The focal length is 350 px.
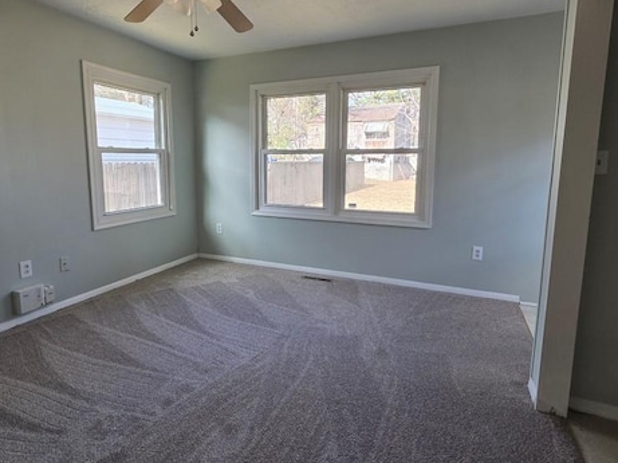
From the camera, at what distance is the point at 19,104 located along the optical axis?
250 centimetres

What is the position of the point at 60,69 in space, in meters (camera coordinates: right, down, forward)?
(-2.02, -1.33, 2.73)

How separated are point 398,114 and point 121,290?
317 centimetres

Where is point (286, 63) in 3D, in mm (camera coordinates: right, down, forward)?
(-243, -1814, 3603)

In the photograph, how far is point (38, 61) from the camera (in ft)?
8.43

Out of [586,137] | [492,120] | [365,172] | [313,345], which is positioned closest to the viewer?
[586,137]

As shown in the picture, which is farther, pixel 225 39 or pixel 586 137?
pixel 225 39

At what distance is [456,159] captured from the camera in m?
3.14

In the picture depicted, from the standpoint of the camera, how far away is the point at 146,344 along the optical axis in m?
2.43

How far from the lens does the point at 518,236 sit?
10.1ft

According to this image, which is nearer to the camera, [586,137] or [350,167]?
[586,137]

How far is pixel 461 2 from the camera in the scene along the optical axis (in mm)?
2483

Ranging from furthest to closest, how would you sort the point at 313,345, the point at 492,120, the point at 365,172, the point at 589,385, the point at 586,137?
the point at 365,172 → the point at 492,120 → the point at 313,345 → the point at 589,385 → the point at 586,137

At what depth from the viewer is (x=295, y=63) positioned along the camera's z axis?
11.7 feet

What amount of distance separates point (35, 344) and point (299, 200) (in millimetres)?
2552

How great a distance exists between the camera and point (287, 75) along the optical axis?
362 cm

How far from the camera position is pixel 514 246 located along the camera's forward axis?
3100mm

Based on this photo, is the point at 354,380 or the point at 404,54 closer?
the point at 354,380

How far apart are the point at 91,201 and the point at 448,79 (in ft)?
11.1

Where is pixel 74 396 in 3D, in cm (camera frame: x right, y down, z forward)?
(-124, 86, 191)

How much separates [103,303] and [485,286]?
11.2 feet

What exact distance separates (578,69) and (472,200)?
176 cm

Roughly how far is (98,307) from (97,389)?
1.21 metres
